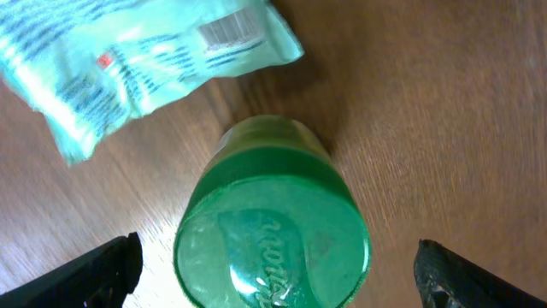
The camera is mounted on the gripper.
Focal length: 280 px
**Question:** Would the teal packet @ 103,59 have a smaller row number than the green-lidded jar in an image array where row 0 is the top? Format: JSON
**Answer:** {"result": "yes"}

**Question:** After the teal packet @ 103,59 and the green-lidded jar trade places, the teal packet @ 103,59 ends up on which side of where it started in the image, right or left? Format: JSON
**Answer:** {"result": "right"}

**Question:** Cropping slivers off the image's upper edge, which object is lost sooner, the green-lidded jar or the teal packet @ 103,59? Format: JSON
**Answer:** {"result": "the teal packet"}

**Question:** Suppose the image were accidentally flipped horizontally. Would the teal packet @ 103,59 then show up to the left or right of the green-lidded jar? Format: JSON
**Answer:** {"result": "right"}

